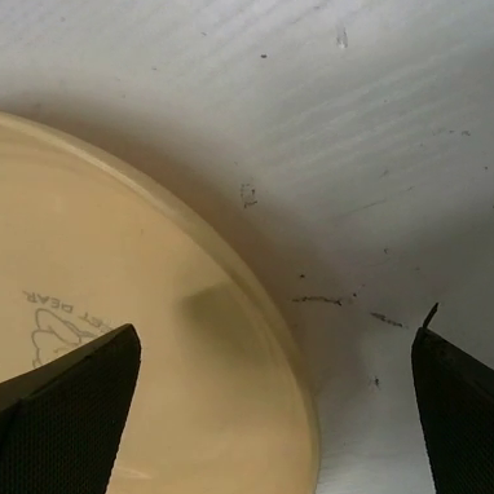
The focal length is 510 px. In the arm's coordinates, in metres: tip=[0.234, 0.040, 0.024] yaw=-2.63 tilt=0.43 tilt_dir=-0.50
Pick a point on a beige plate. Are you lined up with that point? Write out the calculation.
Beige plate: pixel (27, 242)
Spot straight below the gripper: (288, 311)
Offset right in the image ≈ -0.088 m
Offset up in the image ≈ 0.017 m
Image right, in the arm's axes = (cos(yaw), sin(yaw)) = (cos(-2.63), sin(-2.63)) = (-0.872, -0.490)
Image up, in the arm's axes = (-sin(yaw), cos(yaw)) = (0.490, -0.872)
Move = offset right × image right + offset up × image up = -0.088 × (-0.872, -0.490) + 0.017 × (0.490, -0.872) = (0.085, 0.028) m
New position = tip + move = (0.234, 0.040) + (0.085, 0.028) = (0.319, 0.068) m
Distance to move = √(0.085² + 0.028²) = 0.089 m
Lined up (within 0.02 m)? 0.089 ≥ 0.02, so no
